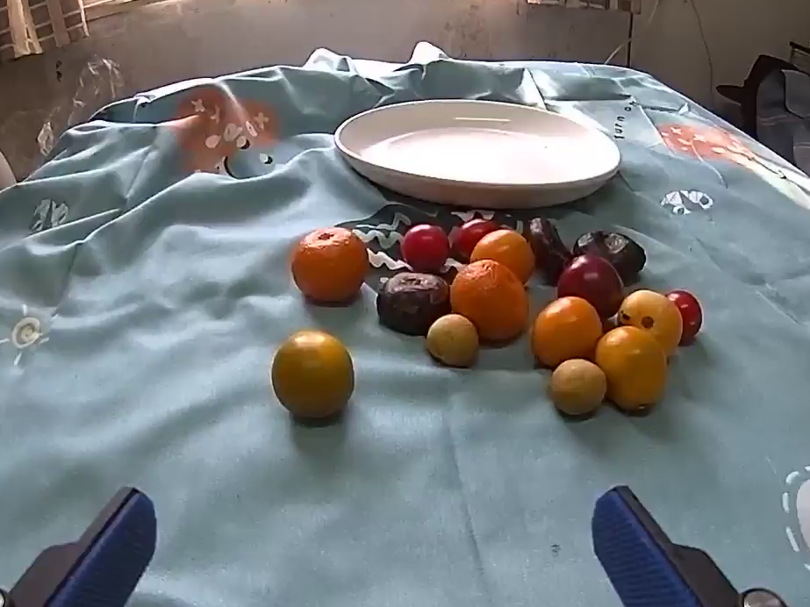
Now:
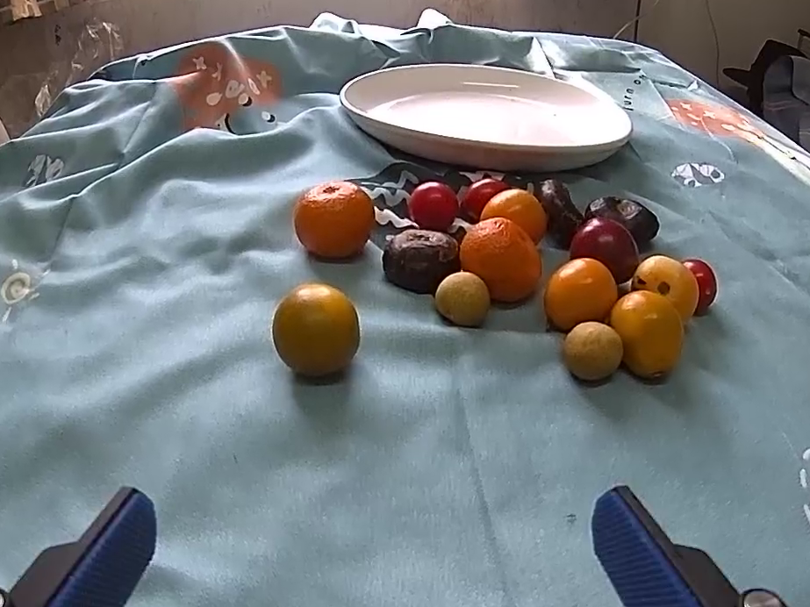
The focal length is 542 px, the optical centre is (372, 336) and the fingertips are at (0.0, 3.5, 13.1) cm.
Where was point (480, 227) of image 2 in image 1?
[469, 270]
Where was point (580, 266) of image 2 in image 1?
[566, 304]
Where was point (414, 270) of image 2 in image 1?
[406, 313]
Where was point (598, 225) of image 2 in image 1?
[585, 263]
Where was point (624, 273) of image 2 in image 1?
[609, 308]
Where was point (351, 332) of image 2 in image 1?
[346, 375]
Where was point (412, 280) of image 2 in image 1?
[404, 322]
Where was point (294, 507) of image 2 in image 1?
[294, 542]
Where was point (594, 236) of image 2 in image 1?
[580, 273]
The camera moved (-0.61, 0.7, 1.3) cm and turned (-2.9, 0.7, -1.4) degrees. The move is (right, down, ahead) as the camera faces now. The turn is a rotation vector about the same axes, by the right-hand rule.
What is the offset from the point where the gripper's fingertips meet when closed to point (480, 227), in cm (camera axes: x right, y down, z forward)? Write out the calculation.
Same point in image 1: (469, 270)
Lens distortion: too large to triangulate
Estimated depth ~ 26.7 cm
Right of the camera ~ 5.5 cm
Down from the camera ~ -5.5 cm
Offset = (right, down, depth) - fingertips = (5.5, -5.5, 26.7) - (0.0, 3.5, 13.1) = (5.5, -9.0, 13.6) cm
Between the fingers? no
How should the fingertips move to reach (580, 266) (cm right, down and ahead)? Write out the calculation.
Same point in image 1: (566, 304)
Lens distortion: too large to triangulate
Estimated depth ~ 25.3 cm
Right of the camera ~ 10.3 cm
Down from the camera ~ -3.5 cm
Offset = (right, down, depth) - fingertips = (10.3, -3.5, 25.3) - (0.0, 3.5, 13.1) = (10.3, -7.0, 12.2) cm
Between the fingers? no
